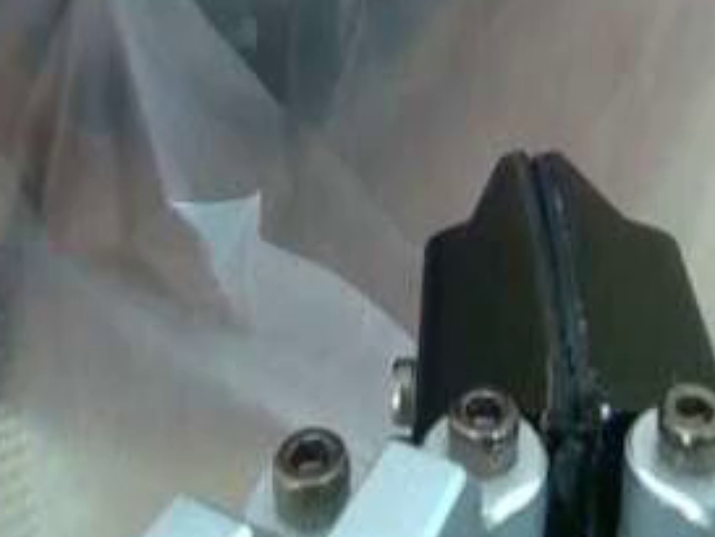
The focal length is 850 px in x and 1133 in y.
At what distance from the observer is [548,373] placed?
0.100m

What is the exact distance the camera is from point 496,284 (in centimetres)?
11.5

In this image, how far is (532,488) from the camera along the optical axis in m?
0.088

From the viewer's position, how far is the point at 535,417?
0.096 meters

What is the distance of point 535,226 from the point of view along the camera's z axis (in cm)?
12.1

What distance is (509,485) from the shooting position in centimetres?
8.8

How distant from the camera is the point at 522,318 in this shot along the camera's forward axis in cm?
10.8

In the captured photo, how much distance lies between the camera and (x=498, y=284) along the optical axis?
0.114 meters
